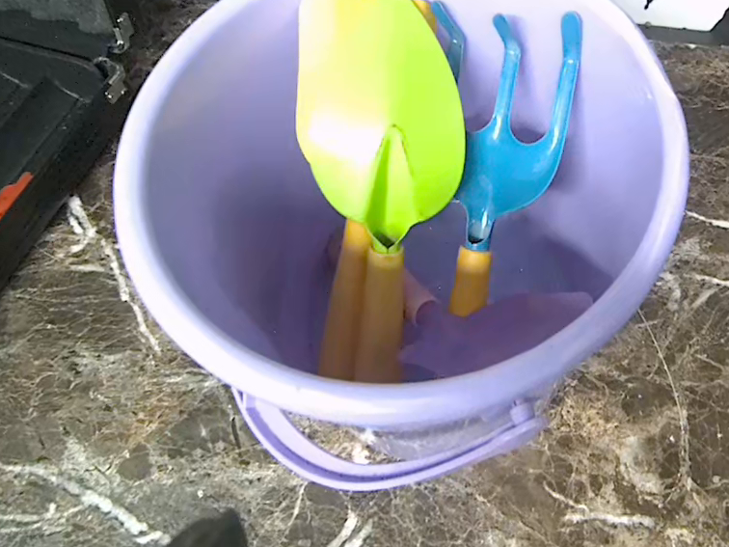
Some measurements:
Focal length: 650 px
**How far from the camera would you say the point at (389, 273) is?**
Estimated at 32.7 cm.

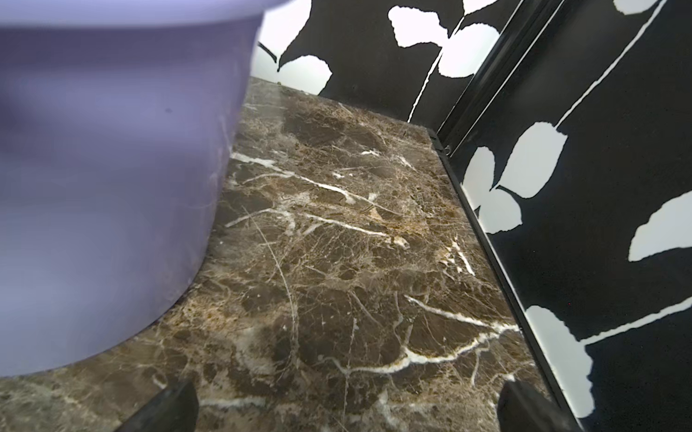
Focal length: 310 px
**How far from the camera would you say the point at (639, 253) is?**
Estimated at 28.5 cm.

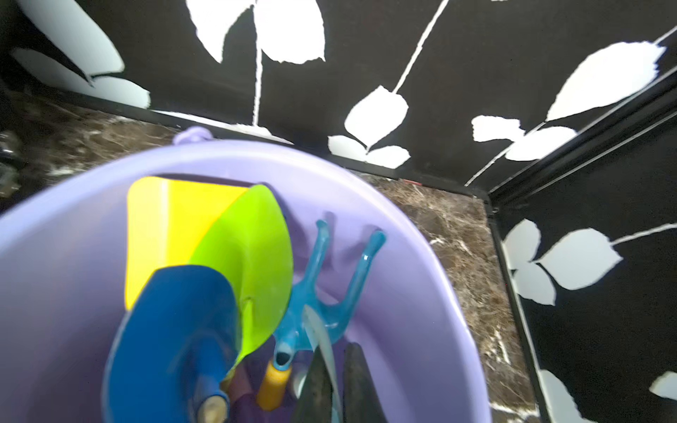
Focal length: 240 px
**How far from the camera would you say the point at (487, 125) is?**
Estimated at 34.3 cm.

